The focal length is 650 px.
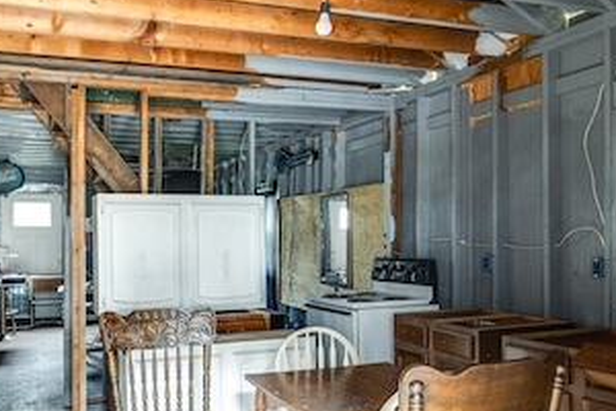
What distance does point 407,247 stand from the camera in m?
5.27

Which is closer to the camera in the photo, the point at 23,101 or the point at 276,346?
the point at 276,346

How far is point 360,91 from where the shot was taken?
524 centimetres

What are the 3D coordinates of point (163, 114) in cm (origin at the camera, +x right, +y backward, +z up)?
(-122, -545, 76)

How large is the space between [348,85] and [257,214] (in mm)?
1264

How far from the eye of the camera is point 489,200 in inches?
172

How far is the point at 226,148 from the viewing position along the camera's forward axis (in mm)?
8356

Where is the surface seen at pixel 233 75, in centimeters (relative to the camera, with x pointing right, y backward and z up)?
(-56, -481, 95)

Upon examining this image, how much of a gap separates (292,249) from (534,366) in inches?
211

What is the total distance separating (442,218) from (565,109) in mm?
1294

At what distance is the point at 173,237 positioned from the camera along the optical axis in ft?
16.5

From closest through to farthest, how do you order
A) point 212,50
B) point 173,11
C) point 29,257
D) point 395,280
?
point 173,11 < point 212,50 < point 395,280 < point 29,257

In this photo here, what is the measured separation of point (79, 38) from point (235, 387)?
89.5 inches

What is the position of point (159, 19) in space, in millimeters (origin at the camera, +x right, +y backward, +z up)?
(-803, -3499, 988)

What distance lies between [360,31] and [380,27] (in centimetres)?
14

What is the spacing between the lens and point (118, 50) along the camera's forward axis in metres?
4.15

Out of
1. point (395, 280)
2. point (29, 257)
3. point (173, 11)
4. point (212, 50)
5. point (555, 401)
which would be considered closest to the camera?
point (555, 401)

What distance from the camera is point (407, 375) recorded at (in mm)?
1553

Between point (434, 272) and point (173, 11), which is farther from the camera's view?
point (434, 272)

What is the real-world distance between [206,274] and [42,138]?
147 inches

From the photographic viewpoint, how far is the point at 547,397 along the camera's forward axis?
5.64ft

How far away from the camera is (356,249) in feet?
19.4

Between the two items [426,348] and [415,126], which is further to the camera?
[415,126]
